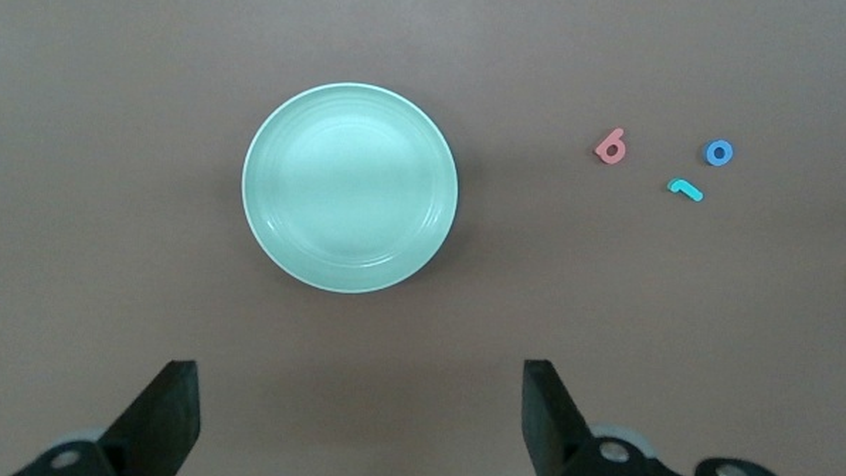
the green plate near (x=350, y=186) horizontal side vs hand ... Left.
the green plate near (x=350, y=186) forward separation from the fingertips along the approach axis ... 0.365 m.
